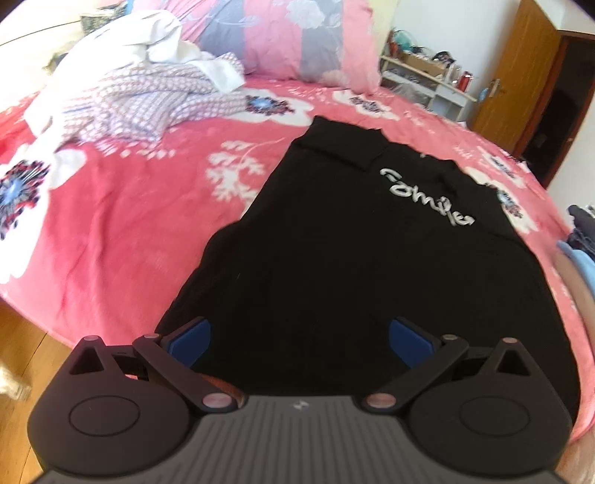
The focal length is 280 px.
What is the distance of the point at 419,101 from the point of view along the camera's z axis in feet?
5.739

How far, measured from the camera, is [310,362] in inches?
7.01

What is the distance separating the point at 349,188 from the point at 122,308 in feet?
0.946

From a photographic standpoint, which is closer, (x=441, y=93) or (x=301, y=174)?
(x=301, y=174)

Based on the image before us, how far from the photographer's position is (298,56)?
676 mm

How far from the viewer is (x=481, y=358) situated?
0.246 feet

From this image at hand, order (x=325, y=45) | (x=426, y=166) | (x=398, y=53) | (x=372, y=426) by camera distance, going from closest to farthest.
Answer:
1. (x=372, y=426)
2. (x=426, y=166)
3. (x=325, y=45)
4. (x=398, y=53)

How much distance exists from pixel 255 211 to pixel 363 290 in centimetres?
12.6

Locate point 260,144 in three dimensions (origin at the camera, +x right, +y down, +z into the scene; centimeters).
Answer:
(-5.7, -16.3, 38.7)

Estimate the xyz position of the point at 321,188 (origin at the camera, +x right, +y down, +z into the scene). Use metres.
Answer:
(0.028, -0.080, 0.327)

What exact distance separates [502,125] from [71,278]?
289.3cm

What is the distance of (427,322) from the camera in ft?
0.736

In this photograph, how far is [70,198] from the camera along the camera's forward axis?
0.713 ft

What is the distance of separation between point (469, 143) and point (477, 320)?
94.1 cm

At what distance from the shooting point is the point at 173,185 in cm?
26.5

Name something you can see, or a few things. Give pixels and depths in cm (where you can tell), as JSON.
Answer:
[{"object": "black garment", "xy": [334, 242], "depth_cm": 26.4}, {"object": "wooden door", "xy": [521, 75]}, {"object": "pink flowered bedspread", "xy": [130, 223], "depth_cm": 21.7}]

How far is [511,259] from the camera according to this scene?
0.345 meters

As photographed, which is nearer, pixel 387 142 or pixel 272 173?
pixel 272 173
